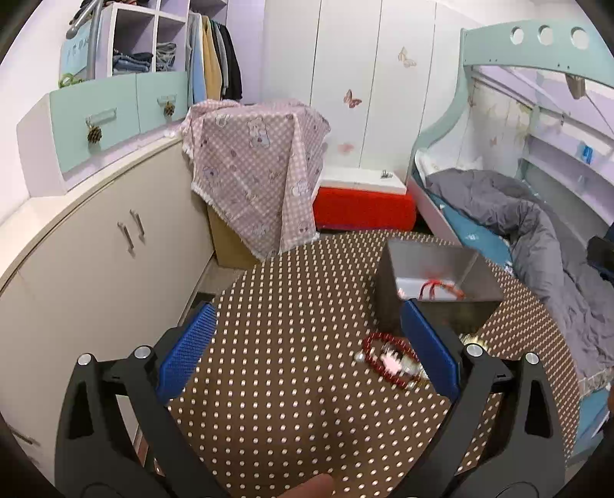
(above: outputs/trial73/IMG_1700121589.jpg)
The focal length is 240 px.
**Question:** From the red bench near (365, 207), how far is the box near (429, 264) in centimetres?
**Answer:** 117.8cm

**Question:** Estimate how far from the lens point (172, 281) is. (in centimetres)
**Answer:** 82.0cm

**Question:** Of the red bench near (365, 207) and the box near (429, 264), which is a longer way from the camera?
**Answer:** the red bench

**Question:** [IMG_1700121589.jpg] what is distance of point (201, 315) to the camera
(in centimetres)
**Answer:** 9.4cm

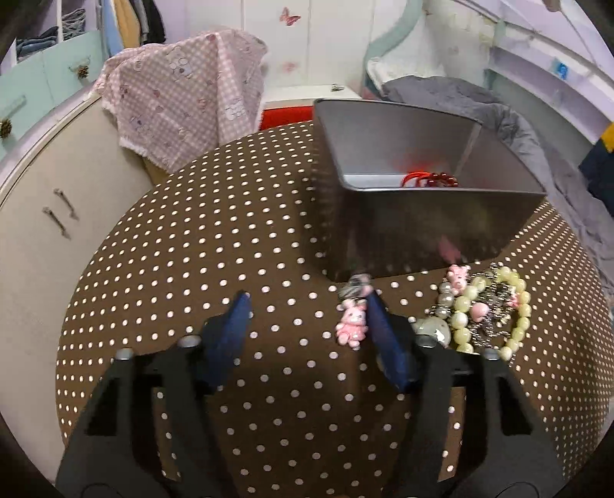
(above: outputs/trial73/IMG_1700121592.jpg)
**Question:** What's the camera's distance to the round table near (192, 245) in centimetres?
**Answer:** 14.3cm

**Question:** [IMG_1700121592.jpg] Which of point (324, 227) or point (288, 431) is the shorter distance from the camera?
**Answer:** point (288, 431)

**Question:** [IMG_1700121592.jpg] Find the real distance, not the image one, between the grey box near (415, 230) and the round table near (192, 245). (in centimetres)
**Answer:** 13.2cm

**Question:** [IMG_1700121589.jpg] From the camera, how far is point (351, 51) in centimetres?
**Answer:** 115.4cm

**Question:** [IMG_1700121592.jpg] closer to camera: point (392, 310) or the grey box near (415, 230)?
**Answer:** the grey box near (415, 230)

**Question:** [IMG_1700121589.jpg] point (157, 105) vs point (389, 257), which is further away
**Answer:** point (157, 105)

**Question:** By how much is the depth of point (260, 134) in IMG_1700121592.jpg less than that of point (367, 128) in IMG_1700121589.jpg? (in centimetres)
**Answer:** 122.8cm

